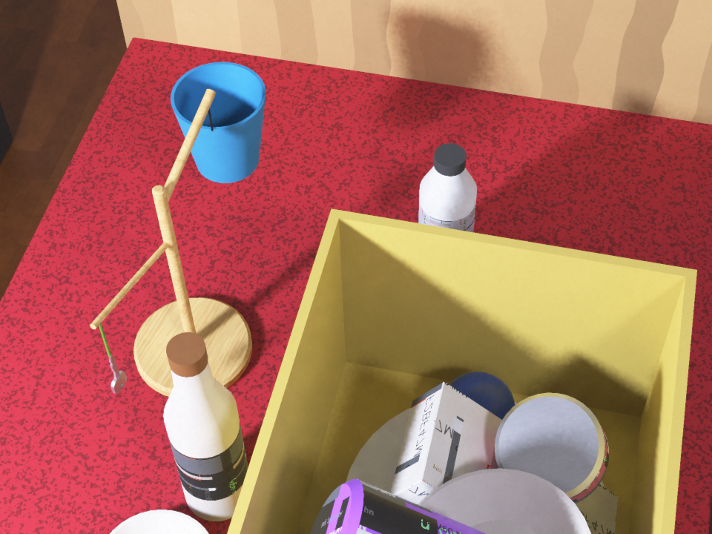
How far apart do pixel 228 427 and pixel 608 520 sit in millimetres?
325

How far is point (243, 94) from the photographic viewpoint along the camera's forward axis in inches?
45.68

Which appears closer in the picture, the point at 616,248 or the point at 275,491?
the point at 275,491

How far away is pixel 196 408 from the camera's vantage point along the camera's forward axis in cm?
98.5

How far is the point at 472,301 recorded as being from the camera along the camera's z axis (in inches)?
42.76

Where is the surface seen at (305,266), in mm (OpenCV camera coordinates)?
(-51, 0, 1286)

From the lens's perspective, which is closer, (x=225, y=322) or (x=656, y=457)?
(x=656, y=457)

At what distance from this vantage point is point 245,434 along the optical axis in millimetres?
1168

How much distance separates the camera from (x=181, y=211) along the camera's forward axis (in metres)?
1.334

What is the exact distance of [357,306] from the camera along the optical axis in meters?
1.133

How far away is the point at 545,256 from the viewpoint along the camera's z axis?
1.016 metres

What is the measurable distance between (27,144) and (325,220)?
1531 mm

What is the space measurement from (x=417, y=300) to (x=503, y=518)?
239mm

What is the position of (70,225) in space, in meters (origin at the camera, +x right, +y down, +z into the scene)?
(-0.302, -0.044, 1.326)

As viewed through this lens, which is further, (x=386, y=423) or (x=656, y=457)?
(x=386, y=423)

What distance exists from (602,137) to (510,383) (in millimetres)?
354

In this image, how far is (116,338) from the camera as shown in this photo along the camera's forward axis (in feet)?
4.055
